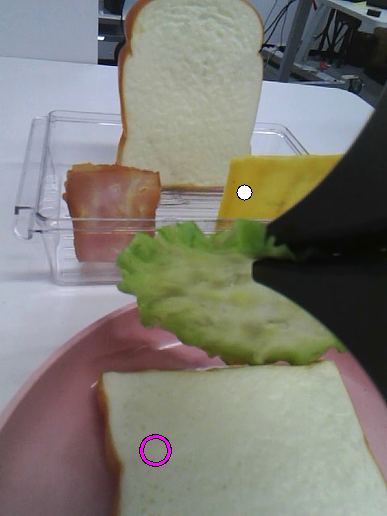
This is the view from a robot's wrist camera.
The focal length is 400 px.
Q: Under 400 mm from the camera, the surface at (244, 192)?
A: yep
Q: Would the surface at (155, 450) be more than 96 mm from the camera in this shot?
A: yep
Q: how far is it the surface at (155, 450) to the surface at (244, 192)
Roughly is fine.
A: 130 mm
